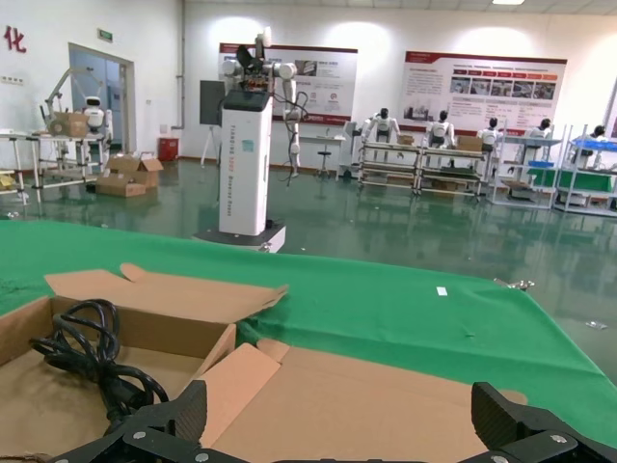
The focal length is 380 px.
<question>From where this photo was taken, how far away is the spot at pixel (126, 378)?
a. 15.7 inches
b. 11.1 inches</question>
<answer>a.</answer>
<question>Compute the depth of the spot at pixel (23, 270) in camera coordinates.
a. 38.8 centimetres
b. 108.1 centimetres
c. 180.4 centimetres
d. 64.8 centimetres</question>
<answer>d.</answer>
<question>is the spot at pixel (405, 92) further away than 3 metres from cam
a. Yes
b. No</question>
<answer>a.</answer>
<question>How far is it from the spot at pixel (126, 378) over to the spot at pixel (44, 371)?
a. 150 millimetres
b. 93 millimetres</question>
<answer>b.</answer>
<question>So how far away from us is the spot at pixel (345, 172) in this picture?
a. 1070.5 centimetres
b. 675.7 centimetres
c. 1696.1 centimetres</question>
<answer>b.</answer>
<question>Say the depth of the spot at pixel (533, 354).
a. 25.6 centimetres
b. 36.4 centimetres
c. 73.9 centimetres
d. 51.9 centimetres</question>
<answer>d.</answer>
